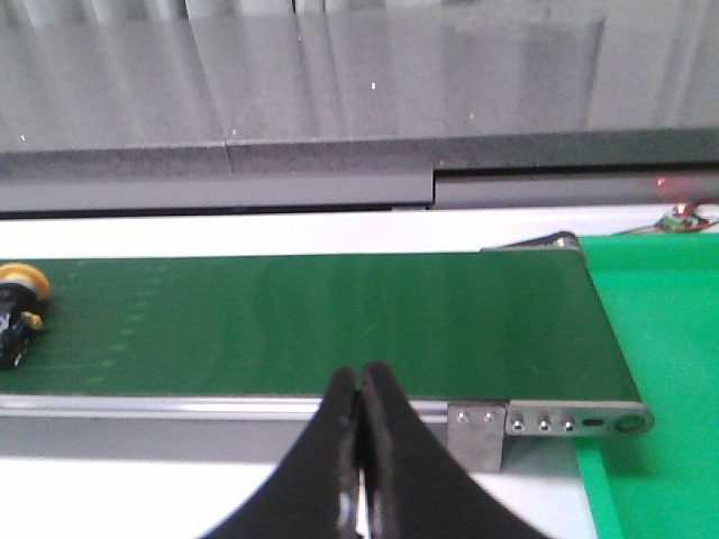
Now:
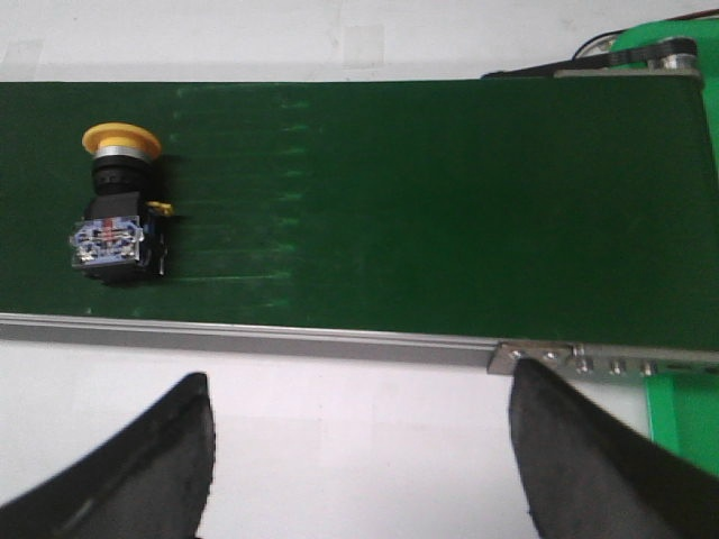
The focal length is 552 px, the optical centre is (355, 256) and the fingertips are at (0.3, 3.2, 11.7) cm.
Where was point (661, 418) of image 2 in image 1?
[597, 493]
